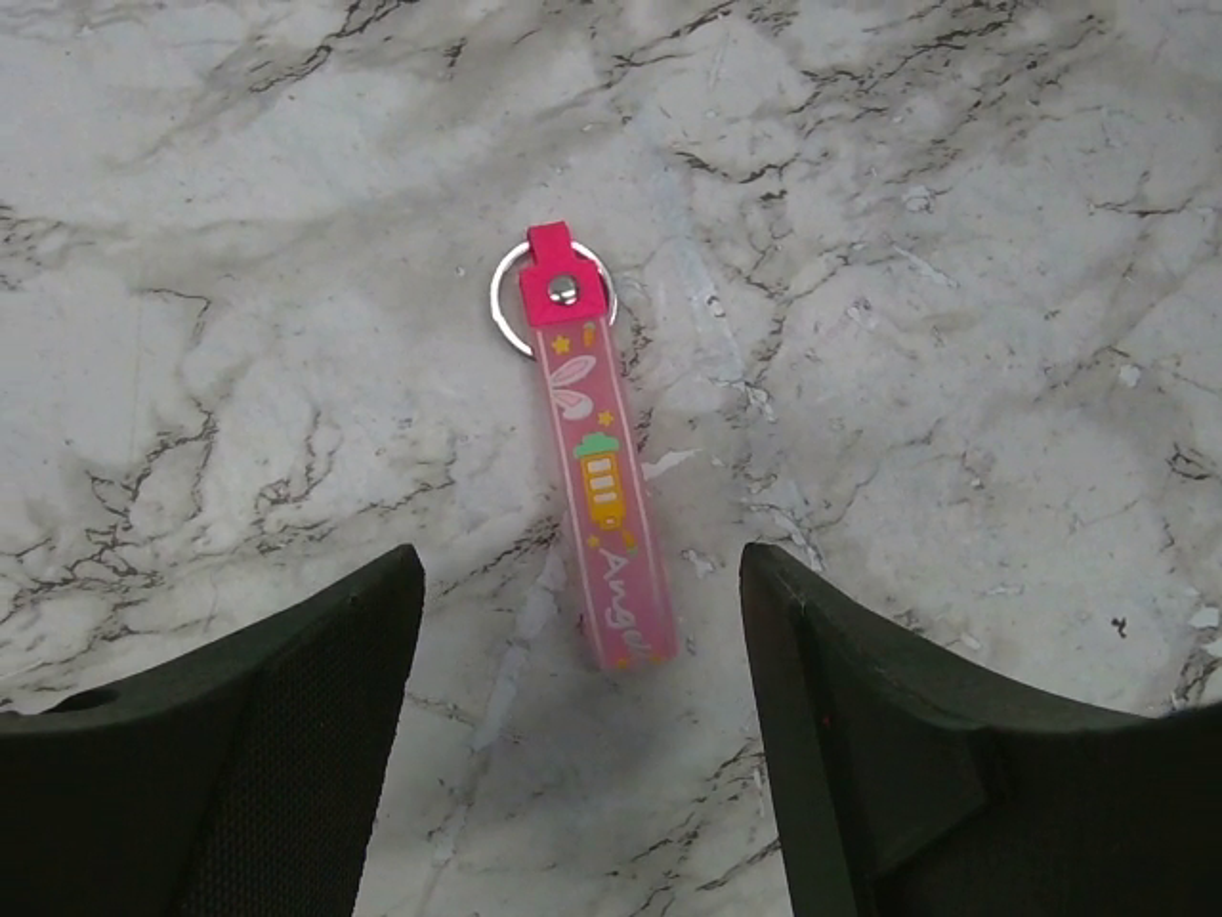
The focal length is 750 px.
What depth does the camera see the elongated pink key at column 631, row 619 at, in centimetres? ~16 cm
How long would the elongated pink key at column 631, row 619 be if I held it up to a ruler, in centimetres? ~10 cm
